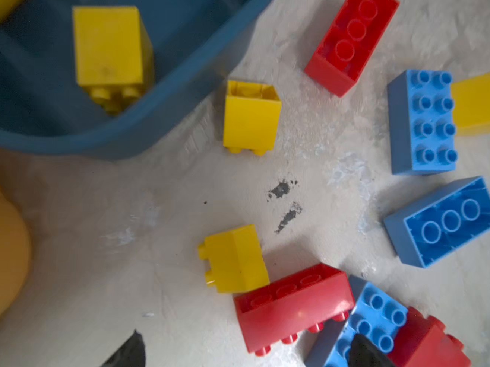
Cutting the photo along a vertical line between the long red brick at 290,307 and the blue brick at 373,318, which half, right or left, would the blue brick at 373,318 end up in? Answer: Right
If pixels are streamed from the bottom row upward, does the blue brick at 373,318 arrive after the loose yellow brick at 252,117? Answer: No
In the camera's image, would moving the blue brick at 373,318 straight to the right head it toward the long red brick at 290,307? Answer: No
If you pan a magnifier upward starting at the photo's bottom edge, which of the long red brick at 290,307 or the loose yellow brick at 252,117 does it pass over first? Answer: The long red brick
